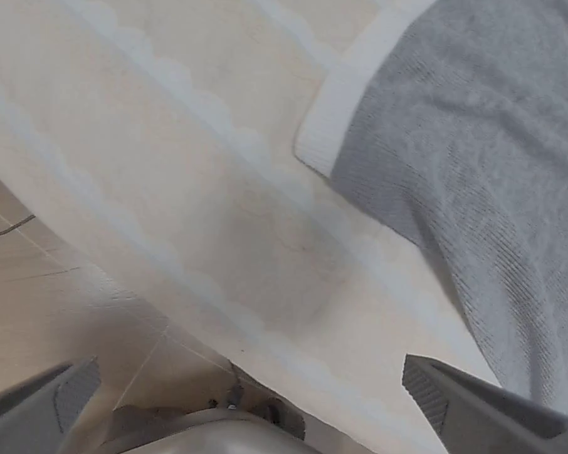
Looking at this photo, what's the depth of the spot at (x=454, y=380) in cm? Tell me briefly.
Depth: 7.7 cm.
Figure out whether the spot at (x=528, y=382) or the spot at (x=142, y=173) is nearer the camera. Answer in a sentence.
That would be the spot at (x=142, y=173).
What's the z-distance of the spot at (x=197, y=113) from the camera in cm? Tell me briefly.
Roughly 15.8 cm from the viewpoint.
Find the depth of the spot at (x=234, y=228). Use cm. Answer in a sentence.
I'd say 16.8 cm.
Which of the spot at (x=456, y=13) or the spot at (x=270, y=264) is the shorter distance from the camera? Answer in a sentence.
The spot at (x=270, y=264) is in front.
